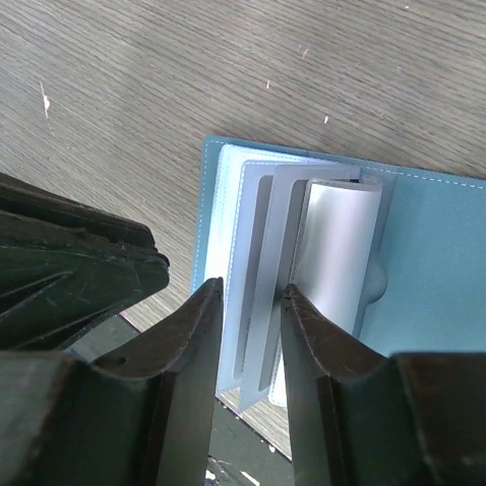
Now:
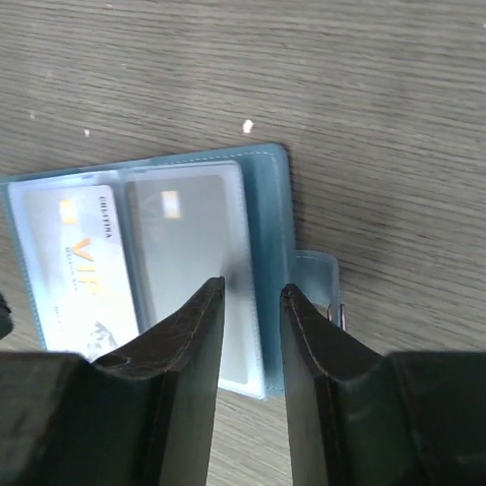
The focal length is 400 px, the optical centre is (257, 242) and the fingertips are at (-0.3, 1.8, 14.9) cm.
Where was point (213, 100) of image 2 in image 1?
out of view
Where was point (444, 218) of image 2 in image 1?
out of view
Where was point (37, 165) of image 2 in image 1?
[254, 133]
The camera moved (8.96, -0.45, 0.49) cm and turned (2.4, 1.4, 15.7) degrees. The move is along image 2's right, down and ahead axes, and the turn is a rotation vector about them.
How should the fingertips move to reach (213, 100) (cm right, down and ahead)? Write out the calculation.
Same point in image 1: out of view, so can't triangulate
Depth by eye ≈ 15.3 cm
Right of the camera = (x - centre x) * depth / focal length = (213 - 257) * 15.3 / 400 = -1.7 cm
Down from the camera = (y - centre y) * depth / focal length = (100 - 242) * 15.3 / 400 = -5.4 cm
Offset = (right, down, depth) - fingertips = (-1.7, -5.4, 15.3) - (-0.3, 1.8, 14.9) = (-1.4, -7.2, 0.4) cm
If I closed now, would that point be between the fingertips? no
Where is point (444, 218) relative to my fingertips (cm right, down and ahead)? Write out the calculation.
Same point in image 1: out of view, so can't triangulate
Depth by eye ≈ 13.2 cm
Right of the camera = (x - centre x) * depth / focal length = (444 - 257) * 13.2 / 400 = 6.2 cm
Down from the camera = (y - centre y) * depth / focal length = (218 - 242) * 13.2 / 400 = -0.8 cm
Offset = (right, down, depth) - fingertips = (6.2, -0.8, 13.2) - (-0.3, 1.8, 14.9) = (6.5, -2.6, -1.7) cm
If I closed now, would that point be between the fingertips? no
